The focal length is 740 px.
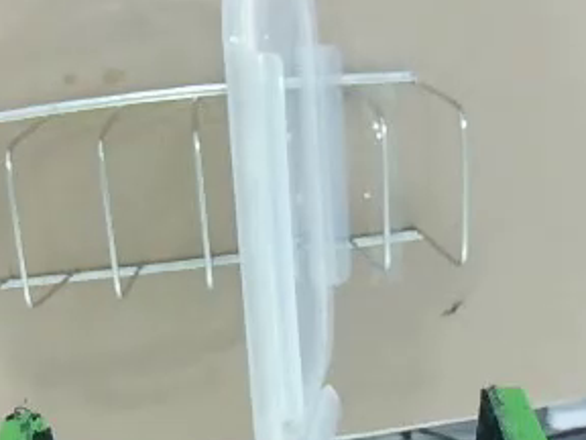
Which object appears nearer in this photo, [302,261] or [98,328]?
[302,261]

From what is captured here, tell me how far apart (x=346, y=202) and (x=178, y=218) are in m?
0.09

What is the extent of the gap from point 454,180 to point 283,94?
0.20 meters

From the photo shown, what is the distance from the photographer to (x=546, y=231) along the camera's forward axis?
413 millimetres

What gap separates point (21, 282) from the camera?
386 mm

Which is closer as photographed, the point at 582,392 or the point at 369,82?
the point at 369,82

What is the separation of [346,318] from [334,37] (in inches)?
6.03

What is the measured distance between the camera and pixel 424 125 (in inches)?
15.44

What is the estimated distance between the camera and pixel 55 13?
36.0cm

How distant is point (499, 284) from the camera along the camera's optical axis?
1.367 feet

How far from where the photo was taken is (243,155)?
0.22 m

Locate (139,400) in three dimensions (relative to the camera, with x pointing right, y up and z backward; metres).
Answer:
(-0.088, -0.103, -0.410)

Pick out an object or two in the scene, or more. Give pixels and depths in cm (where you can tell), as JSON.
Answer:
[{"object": "rack", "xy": [43, 212], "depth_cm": 38.1}, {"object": "clear lid", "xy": [285, 190]}]

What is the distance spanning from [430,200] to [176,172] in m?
0.14

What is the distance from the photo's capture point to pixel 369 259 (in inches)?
15.95

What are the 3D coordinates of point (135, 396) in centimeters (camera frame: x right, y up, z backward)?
(-9.0, -10.0, -40.9)

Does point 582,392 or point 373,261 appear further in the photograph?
point 582,392

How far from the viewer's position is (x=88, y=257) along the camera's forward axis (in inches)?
15.30
